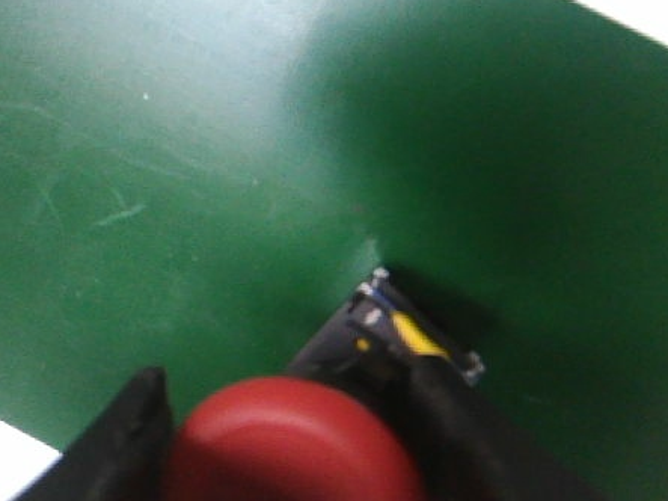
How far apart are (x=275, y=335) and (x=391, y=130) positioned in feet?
0.185

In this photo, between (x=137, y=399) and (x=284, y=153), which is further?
(x=284, y=153)

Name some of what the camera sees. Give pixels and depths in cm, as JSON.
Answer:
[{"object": "red button", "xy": [296, 489], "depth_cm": 9.3}]

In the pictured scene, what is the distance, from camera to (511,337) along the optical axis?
6.86 inches

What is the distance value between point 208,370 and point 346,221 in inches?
2.01

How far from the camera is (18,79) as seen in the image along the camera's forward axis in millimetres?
171

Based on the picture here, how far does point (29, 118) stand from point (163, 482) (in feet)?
0.357

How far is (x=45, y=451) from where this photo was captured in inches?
10.80

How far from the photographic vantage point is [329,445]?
0.305 feet

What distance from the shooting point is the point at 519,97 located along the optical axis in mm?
162

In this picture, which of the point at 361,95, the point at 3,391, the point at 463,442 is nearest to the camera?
the point at 463,442

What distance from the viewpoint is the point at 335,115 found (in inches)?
6.55

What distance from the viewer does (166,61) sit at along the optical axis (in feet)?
0.548

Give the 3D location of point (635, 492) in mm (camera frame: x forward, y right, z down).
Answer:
(180, 70, 56)

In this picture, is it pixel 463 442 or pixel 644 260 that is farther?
pixel 644 260

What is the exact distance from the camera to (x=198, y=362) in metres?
0.183

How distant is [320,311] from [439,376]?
72 millimetres

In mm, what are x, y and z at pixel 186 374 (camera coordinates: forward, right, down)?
(184, -37, 31)
